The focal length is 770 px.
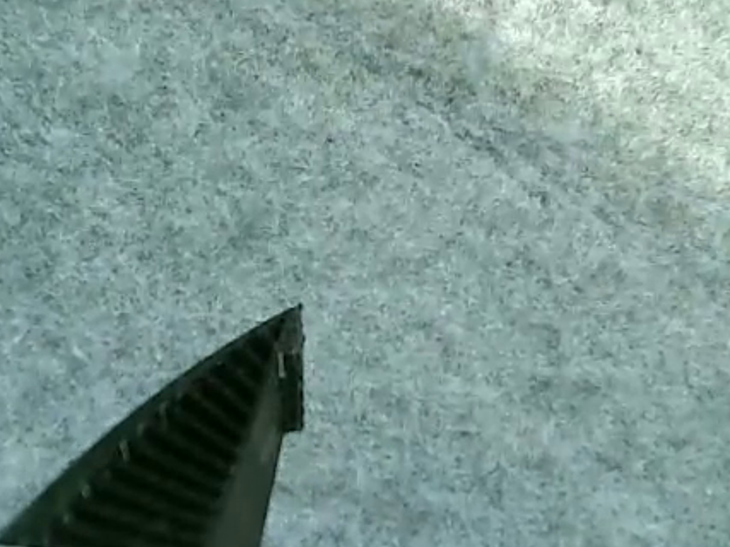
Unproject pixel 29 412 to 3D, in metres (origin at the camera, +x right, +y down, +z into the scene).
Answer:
(-0.071, 0.029, 0.165)

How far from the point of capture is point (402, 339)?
0.579ft

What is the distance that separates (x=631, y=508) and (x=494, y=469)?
3.5 centimetres

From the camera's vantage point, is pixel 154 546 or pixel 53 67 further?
pixel 53 67

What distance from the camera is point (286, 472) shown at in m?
0.17

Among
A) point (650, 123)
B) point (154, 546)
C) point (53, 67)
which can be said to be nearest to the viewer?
point (154, 546)

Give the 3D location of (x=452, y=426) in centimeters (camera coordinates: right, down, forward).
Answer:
(2.0, 3.5, 17.9)

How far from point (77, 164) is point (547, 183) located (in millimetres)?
106

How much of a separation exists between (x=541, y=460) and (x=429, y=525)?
1.17 inches

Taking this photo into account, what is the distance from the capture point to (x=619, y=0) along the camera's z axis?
0.18 meters

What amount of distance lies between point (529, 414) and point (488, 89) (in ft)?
0.25

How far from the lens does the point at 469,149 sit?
0.583ft

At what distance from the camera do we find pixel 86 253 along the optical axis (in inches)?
6.51

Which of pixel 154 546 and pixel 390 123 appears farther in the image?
pixel 390 123

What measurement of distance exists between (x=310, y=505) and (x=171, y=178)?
7.8cm

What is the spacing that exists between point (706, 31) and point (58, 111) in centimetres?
15.2

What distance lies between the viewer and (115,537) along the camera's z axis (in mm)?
87

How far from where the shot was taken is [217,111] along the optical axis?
168 millimetres

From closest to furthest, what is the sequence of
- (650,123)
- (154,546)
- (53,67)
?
(154,546) → (53,67) → (650,123)

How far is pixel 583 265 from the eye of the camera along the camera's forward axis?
7.20 inches

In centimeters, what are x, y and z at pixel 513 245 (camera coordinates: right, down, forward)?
(3.5, -0.7, 18.0)

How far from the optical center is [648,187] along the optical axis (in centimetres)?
18.5
